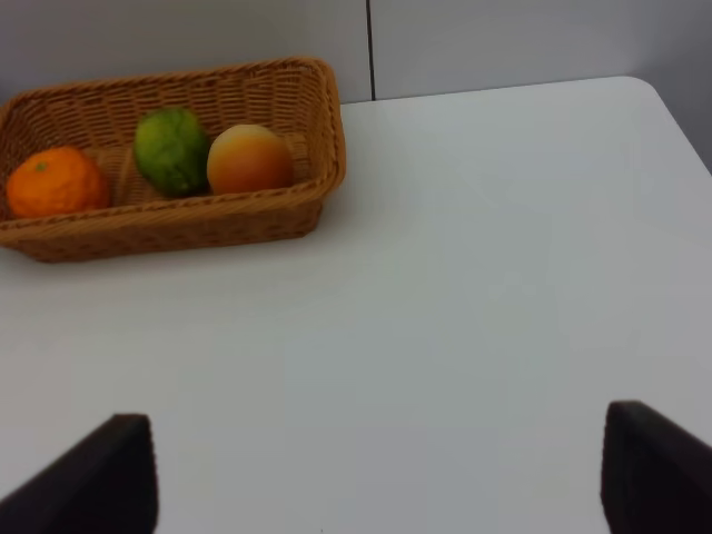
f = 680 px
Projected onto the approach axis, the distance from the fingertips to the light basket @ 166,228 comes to 0.391 m.
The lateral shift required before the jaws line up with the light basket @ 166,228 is 0.136 m left.
